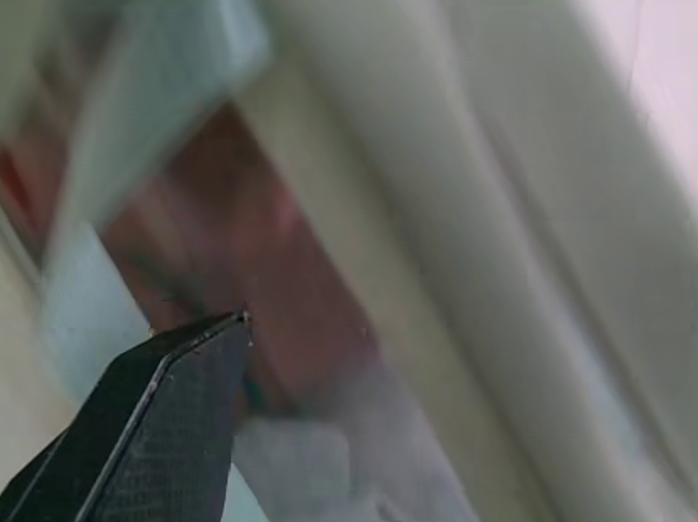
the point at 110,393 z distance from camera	72 mm
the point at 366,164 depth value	93 mm
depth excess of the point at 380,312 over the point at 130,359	21 mm
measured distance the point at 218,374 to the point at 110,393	15 mm
